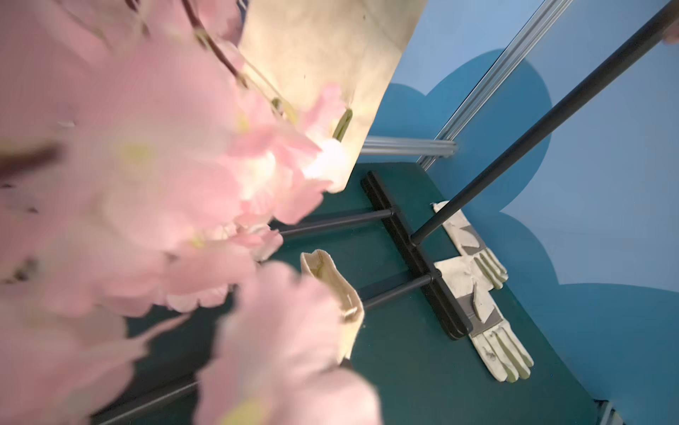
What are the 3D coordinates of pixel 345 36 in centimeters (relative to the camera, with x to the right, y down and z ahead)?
(0.7, -12.5, 16.3)

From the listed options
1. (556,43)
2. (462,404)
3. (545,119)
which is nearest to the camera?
(545,119)

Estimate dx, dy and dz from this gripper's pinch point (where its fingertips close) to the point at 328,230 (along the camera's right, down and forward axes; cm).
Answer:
(-1.3, -4.9, 36.5)

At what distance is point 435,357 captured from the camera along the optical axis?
41.6 centimetres

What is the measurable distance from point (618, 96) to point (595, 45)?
4.14 inches

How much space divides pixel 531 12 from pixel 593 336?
0.68 metres

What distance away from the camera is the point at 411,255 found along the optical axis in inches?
19.37

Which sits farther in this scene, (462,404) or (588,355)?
(588,355)

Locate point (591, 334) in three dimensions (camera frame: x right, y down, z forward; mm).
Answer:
(583, 220, 537)

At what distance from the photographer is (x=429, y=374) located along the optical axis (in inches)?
15.51

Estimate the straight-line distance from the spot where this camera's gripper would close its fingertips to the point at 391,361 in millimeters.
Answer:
331

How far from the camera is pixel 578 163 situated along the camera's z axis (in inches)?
20.05

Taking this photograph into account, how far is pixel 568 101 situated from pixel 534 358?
19.54 inches

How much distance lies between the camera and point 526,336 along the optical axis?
1.797 ft

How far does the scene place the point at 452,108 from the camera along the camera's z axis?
66.5 cm

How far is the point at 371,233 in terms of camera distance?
0.51 m

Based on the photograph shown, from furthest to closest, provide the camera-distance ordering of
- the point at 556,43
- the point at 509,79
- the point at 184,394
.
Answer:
the point at 509,79 → the point at 556,43 → the point at 184,394

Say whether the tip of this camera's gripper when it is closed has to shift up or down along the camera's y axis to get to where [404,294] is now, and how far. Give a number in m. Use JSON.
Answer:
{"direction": "down", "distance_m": 0.066}

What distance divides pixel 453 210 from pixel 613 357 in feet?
1.64

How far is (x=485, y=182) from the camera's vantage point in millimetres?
373

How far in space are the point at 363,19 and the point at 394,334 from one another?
395 millimetres

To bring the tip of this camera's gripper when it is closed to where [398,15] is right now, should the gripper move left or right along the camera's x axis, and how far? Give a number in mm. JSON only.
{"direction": "right", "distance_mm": 49}

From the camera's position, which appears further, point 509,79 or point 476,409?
point 509,79

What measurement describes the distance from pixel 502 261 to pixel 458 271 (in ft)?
0.67

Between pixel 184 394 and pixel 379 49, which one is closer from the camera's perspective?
pixel 379 49

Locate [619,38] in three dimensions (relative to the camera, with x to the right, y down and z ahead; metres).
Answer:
(0.526, -0.334, 0.443)

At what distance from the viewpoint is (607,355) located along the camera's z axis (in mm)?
522
